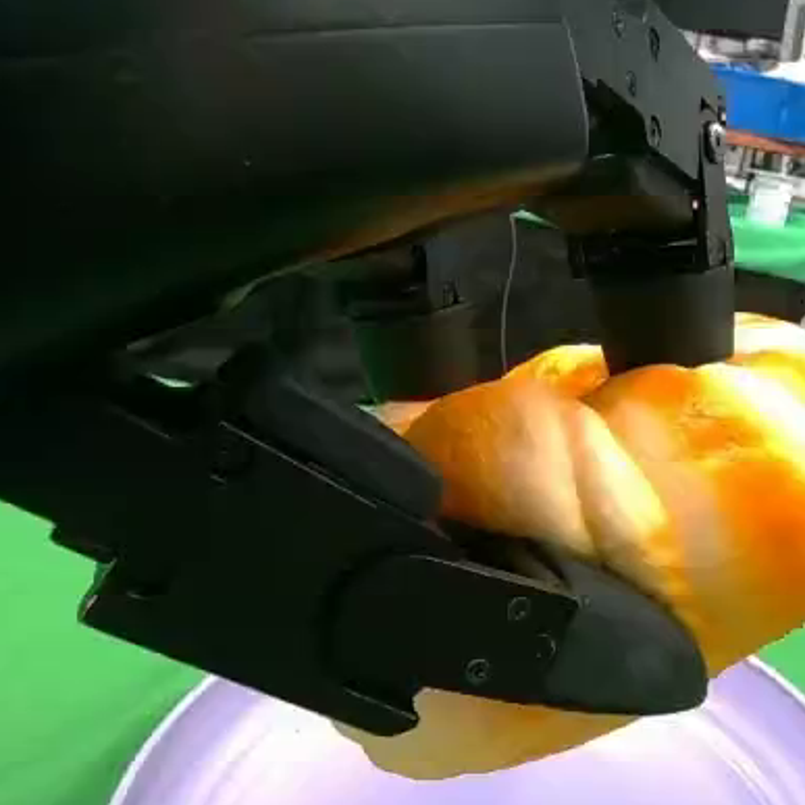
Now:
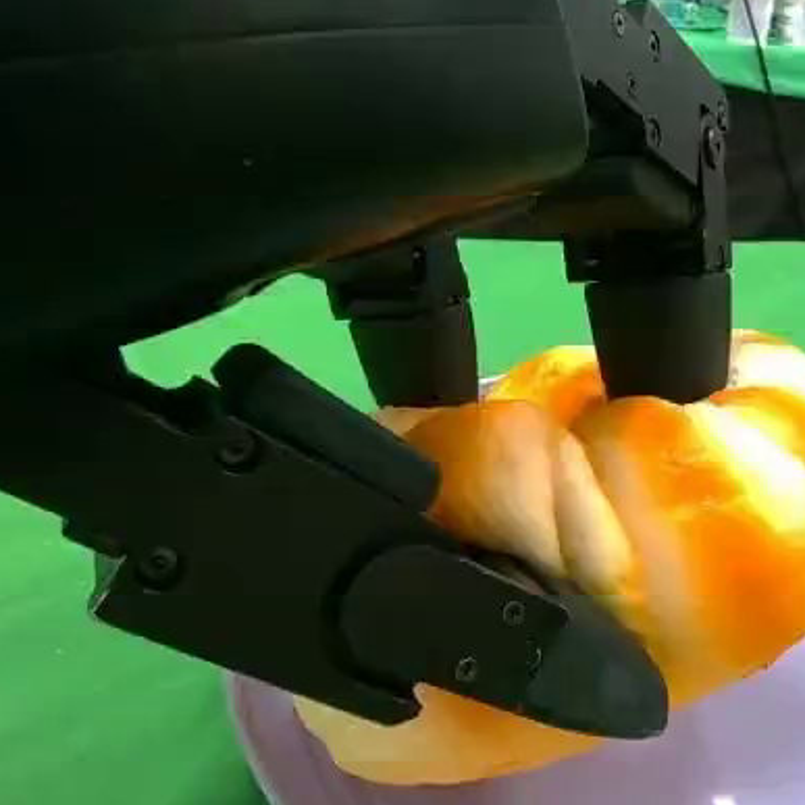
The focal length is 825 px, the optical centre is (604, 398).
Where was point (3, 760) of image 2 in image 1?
out of view
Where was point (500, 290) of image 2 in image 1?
hidden
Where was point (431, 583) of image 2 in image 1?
on the gripper
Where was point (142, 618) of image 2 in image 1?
on the gripper
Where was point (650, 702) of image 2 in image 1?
on the gripper
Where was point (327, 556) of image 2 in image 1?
on the gripper
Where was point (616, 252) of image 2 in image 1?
on the gripper
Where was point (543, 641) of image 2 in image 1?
on the gripper
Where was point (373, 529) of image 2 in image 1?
on the gripper
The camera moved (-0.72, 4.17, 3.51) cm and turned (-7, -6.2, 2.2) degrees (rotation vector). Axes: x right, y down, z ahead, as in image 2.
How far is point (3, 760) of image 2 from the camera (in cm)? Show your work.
Same point in image 1: out of view, so can't triangulate
Estimated depth ≈ 15.5 cm
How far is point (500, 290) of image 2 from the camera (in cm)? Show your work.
Same point in image 1: hidden, so can't triangulate
Estimated depth ≈ 40.2 cm
